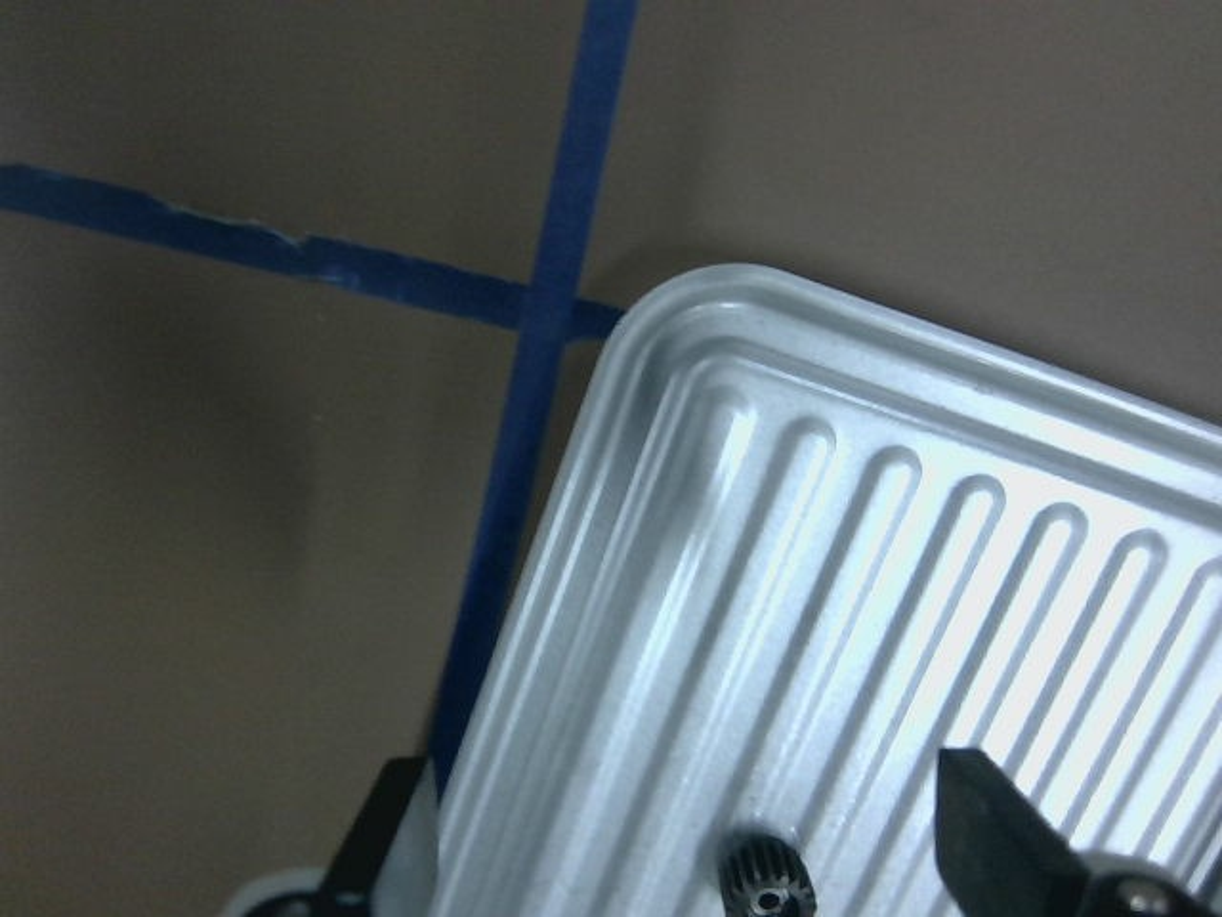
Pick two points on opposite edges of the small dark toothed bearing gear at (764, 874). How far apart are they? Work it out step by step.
Real size ≈ 2.1 cm
Endpoints: (718, 874), (808, 874)
Size in the image = 808 − 718 = 90 px
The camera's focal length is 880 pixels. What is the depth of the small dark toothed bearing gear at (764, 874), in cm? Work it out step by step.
Distance from the camera = focal length × real size ÷ size in the image = 880 × 2.1 ÷ 90 = 20.5 cm
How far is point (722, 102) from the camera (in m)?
0.179
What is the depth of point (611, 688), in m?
0.203
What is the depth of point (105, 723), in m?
0.204
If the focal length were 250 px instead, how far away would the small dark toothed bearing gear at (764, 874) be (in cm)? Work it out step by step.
Distance from the camera = focal length × real size ÷ size in the image = 250 × 2.1 ÷ 90 = 5.8 cm
